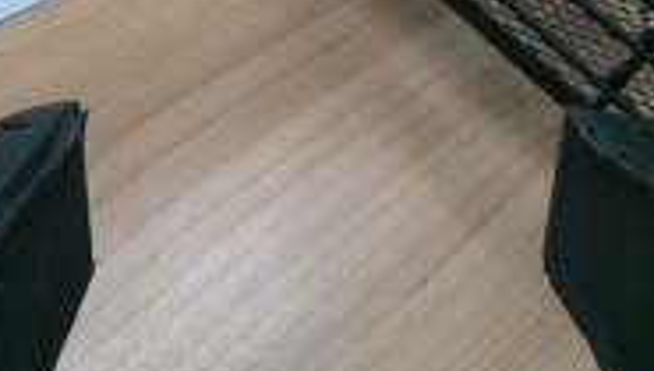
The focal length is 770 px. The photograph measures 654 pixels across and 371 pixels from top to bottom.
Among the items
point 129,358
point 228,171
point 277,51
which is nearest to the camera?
point 129,358

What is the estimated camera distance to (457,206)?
0.632 feet

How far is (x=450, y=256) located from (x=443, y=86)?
0.052m

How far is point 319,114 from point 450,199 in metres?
0.040

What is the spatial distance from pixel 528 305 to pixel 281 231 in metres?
0.060

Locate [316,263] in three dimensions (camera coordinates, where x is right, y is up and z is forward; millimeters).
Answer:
(-3, -18, 178)

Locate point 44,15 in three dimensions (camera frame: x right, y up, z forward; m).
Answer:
(-0.077, 0.046, 0.201)

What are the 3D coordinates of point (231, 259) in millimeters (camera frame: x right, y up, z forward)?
(-22, -17, 175)

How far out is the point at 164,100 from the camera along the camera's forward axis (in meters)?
0.193

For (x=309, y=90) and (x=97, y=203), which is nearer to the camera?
(x=97, y=203)

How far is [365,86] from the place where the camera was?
0.682 feet

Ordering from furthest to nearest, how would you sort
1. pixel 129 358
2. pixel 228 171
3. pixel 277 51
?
pixel 277 51
pixel 228 171
pixel 129 358

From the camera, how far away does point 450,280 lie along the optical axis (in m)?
0.182

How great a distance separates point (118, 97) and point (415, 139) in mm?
77

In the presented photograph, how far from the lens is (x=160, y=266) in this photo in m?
0.170

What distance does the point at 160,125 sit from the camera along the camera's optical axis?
0.190 meters

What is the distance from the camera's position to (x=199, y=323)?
0.542 ft

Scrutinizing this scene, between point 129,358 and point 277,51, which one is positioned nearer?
point 129,358

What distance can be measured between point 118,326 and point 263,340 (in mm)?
31

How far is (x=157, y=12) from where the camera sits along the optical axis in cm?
20.8

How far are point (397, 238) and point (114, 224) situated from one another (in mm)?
67

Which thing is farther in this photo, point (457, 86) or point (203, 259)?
point (457, 86)

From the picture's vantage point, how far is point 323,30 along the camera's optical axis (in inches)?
8.50
